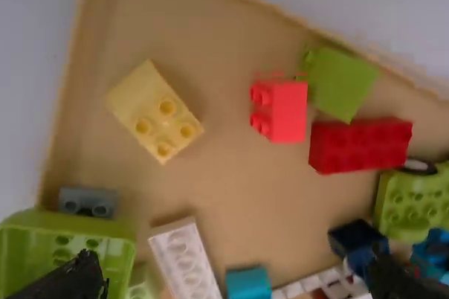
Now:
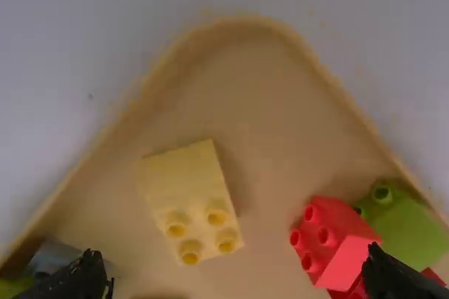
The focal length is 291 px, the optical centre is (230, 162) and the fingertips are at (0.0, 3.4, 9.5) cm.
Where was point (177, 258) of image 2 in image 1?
[154, 154]
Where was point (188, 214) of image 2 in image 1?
[147, 114]
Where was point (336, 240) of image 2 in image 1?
[270, 96]
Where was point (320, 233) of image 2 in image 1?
[259, 100]
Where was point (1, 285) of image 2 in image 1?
[47, 214]
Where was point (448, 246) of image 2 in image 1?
[371, 75]
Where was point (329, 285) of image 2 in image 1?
[285, 138]
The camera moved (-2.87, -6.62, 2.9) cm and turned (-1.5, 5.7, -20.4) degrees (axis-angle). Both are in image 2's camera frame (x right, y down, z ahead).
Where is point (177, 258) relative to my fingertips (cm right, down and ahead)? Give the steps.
In image 1: (154, 154)
Lens distortion: small
With the camera's turn undone = (154, 154) rotated by (1.5, -5.7, 20.4) degrees = (132, 114)
Parallax in y = 114 − 258 = -144 px
Pixels from centre = 114 − 162 = -48 px
Depth = (focal length × move down − pixels from centre × move ahead) ÷ parallax = (291 × (-6.62) − (-48) × 2.9) ÷ (-144) = (-1926.42 − (-139.2)) ÷ (-144) = -1787.22 ÷ (-144) = 12.4 cm
Right of the camera = (x − centre x) × depth ÷ focal length = (177 − 230) × 12.4 ÷ 291 = -2.3 cm
Down from the camera = (y − centre y) × depth ÷ focal length = (258 − 162) × 12.4 ÷ 291 = 4.1 cm
Offset = (right, down, depth) − fingertips = (-2.3, 4.1, 12.4) − (0.0, 3.4, 9.5) = (-2.3, 0.7, 2.9) cm
Between the fingers? no
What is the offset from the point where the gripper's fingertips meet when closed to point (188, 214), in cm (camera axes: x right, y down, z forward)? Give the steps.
In image 1: (147, 114)
Lens distortion: small
With the camera's turn undone = (147, 114) rotated by (1.5, -5.7, 20.4) degrees = (139, 73)
Parallax in y = 73 − 214 = -141 px
Pixels from centre = 73 − 162 = -89 px
Depth = (focal length × move down − pixels from centre × move ahead) ÷ parallax = (291 × (-6.62) − (-89) × 2.9) ÷ (-141) = (-1926.42 − (-258.1)) ÷ (-141) = -1668.32 ÷ (-141) = 11.8 cm
Right of the camera = (x − centre x) × depth ÷ focal length = (188 − 230) × 11.8 ÷ 291 = -1.7 cm
Down from the camera = (y − centre y) × depth ÷ focal length = (214 − 162) × 11.8 ÷ 291 = 2.1 cm
Offset = (right, down, depth) − fingertips = (-1.7, 2.1, 11.8) − (0.0, 3.4, 9.5) = (-1.7, -1.3, 2.3) cm
Between the fingers? no
